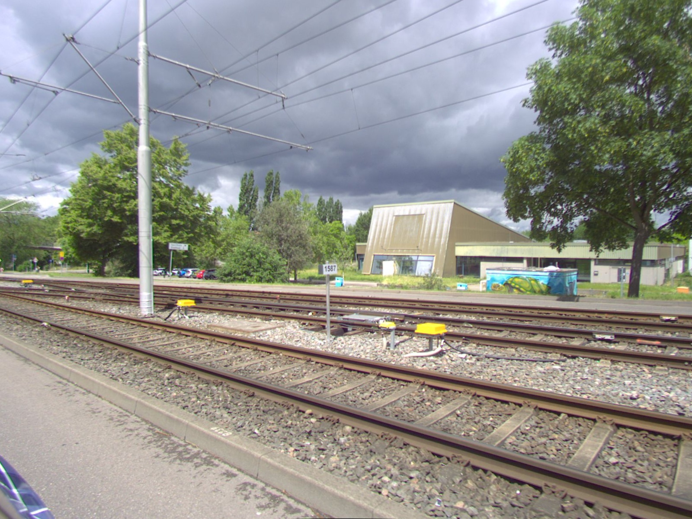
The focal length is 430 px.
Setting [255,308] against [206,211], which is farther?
[206,211]

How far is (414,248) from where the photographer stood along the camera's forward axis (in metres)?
58.4

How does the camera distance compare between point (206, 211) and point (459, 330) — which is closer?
point (459, 330)

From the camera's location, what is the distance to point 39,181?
2192 centimetres

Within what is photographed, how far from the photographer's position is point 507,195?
17095mm

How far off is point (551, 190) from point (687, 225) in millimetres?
4354

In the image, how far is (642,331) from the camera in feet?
26.8

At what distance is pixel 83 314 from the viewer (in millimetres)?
12885

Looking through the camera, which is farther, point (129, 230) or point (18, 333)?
point (129, 230)

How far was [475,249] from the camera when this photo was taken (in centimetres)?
5524

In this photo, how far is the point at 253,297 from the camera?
1619 centimetres

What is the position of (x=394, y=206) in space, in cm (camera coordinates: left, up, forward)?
(-697, 754, 6248)

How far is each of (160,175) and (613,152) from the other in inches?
1601

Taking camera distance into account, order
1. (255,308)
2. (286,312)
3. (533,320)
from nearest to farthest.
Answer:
1. (533,320)
2. (286,312)
3. (255,308)

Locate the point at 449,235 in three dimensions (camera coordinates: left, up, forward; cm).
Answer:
(-1344, 295, 5578)

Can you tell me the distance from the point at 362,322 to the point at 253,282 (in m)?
20.4

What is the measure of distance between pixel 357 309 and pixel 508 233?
2552 inches

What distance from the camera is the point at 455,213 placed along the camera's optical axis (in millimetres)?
57013

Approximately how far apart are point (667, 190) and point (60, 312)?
20.5 m

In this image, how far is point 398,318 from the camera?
9921mm

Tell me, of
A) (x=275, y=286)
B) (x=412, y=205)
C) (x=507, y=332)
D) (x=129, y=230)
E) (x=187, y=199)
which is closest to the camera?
(x=507, y=332)

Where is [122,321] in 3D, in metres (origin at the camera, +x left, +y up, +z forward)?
(5.75, -1.55, 11.09)

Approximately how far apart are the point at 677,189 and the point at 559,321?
11207mm
